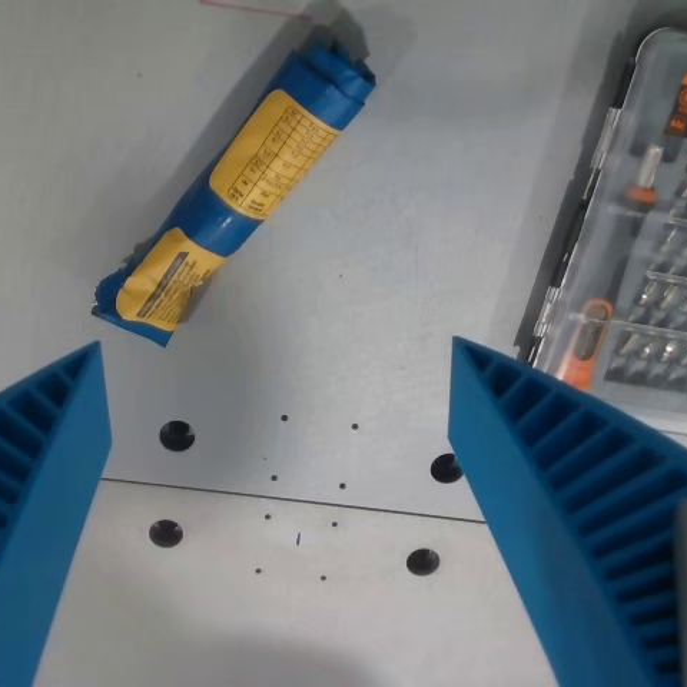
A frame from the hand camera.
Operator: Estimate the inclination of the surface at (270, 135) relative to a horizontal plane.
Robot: 31 degrees
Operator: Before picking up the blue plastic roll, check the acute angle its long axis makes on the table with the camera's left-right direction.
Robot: 50 degrees
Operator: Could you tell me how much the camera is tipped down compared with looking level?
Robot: 64 degrees
